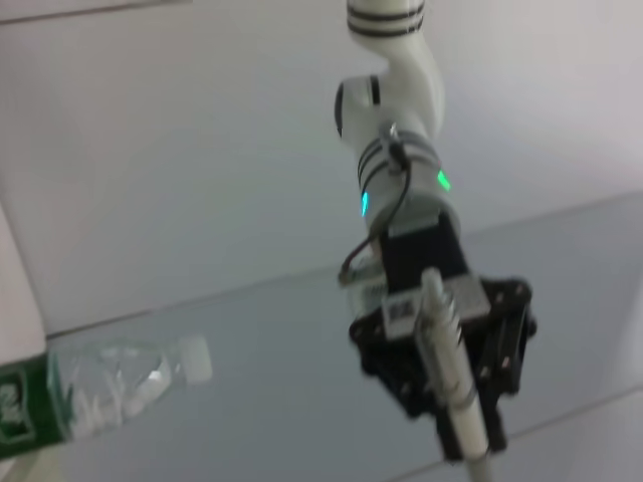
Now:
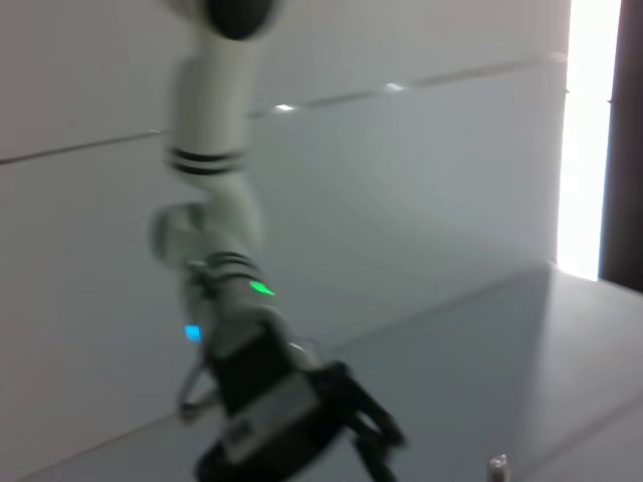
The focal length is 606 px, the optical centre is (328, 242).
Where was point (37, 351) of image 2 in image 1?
[168, 198]
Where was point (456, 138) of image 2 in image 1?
[615, 35]
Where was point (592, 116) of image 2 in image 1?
out of view
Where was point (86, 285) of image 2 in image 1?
[217, 142]
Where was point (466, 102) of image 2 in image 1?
out of view
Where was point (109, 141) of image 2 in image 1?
out of view
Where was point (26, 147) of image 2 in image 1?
out of view
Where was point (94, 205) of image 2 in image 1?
[233, 62]
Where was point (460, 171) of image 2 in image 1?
[612, 73]
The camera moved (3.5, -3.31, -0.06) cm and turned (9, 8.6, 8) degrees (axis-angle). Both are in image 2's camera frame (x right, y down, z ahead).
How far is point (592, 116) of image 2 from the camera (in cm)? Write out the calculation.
In image 1: out of view, so can't triangulate
Depth: about 113.3 cm
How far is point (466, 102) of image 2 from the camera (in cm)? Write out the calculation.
In image 1: out of view, so can't triangulate
Depth: about 100.2 cm
